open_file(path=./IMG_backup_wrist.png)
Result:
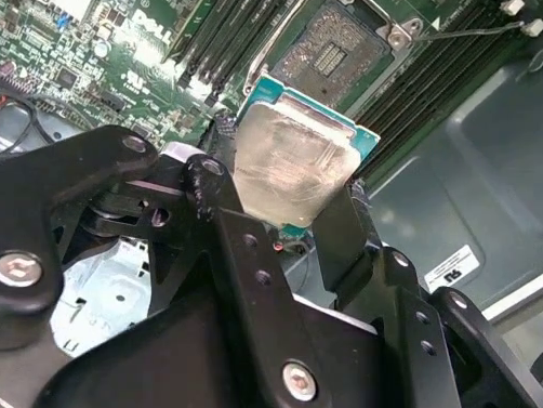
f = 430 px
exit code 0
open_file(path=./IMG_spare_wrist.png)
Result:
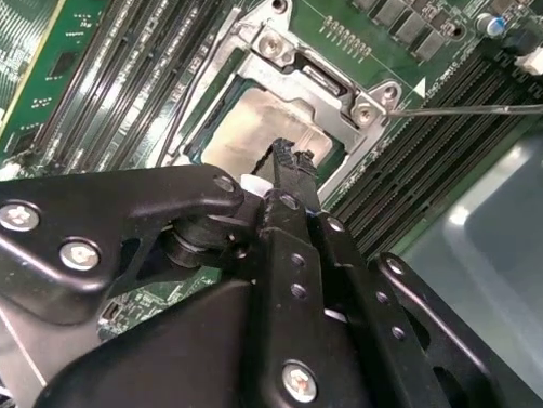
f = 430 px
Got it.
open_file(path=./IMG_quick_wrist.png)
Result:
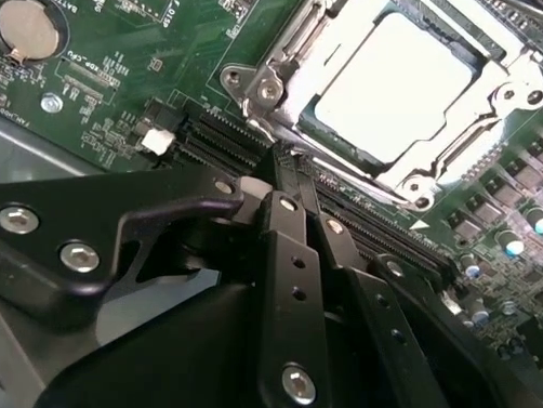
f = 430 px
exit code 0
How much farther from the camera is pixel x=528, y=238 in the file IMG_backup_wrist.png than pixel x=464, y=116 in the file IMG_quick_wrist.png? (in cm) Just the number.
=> 4.8
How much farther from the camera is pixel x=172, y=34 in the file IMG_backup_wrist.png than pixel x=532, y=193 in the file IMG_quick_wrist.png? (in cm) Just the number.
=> 8.2
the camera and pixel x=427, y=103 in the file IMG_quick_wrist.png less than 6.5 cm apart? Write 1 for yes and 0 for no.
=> 0
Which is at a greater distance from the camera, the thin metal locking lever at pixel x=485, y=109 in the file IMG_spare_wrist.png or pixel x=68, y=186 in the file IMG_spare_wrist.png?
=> thin metal locking lever at pixel x=485, y=109 in the file IMG_spare_wrist.png
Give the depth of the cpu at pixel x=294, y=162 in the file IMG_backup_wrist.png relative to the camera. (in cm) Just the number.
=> 14.5
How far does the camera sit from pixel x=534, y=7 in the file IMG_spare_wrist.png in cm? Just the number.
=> 16.1
